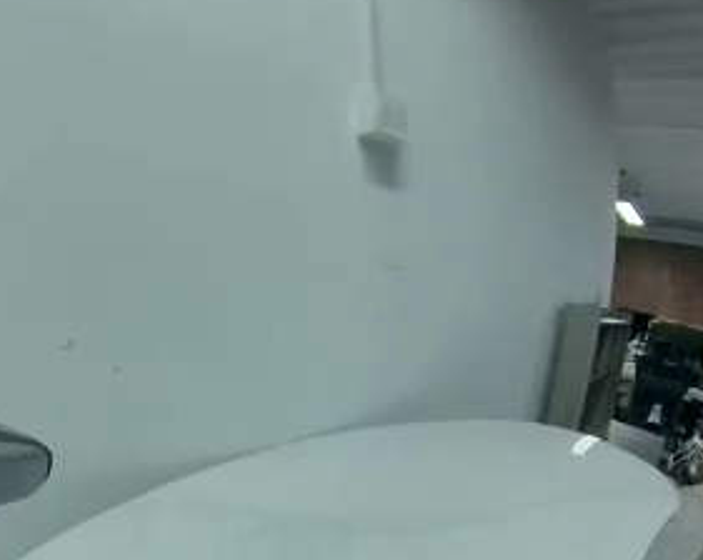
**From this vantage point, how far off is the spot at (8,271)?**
Approx. 342mm.

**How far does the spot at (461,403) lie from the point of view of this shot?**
Approx. 1004mm.

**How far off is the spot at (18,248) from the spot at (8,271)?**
Approx. 29mm.

